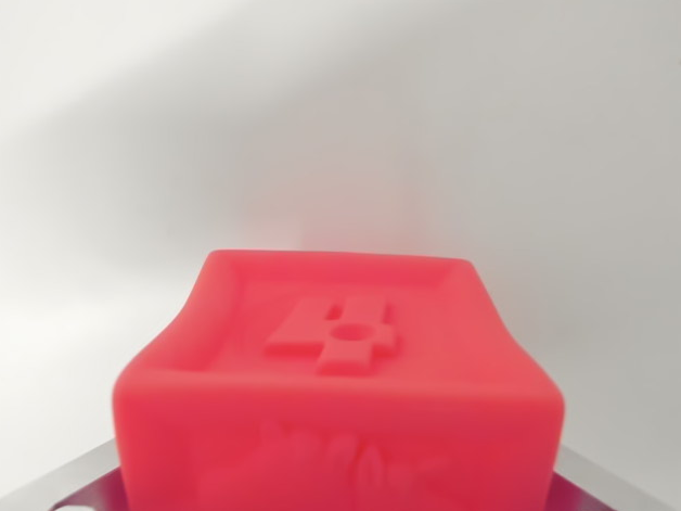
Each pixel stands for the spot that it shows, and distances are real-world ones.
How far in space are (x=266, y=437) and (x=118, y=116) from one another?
0.298ft

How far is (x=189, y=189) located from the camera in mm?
133

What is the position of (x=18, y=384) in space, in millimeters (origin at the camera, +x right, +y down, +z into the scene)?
(-86, 34, 148)

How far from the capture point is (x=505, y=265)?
0.138 m

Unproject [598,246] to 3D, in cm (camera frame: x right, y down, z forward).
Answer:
(6.4, -0.2, 13.6)

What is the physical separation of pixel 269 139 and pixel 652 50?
89 millimetres

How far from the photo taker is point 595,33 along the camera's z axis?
12.3 cm

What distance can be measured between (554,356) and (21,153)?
0.141 metres

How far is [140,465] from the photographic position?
0.241 ft

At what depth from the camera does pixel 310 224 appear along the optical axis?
0.444 ft

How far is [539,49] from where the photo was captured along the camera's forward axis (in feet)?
0.407

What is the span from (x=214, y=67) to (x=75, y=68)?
3.1 cm

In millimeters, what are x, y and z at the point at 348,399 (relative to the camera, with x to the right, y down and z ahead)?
(1, 18, 69)

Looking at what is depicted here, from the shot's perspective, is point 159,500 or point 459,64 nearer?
point 159,500

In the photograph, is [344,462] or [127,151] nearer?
[344,462]

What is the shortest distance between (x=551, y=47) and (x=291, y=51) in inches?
2.30

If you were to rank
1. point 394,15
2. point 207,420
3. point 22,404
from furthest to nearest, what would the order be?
point 22,404 → point 394,15 → point 207,420

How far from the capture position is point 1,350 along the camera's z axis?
0.146 meters

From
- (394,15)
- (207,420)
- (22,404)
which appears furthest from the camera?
(22,404)

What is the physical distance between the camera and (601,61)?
12.4 cm

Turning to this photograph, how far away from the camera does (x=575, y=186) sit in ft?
0.434

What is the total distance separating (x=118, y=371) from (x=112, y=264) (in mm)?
30

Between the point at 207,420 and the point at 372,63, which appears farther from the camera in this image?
the point at 372,63
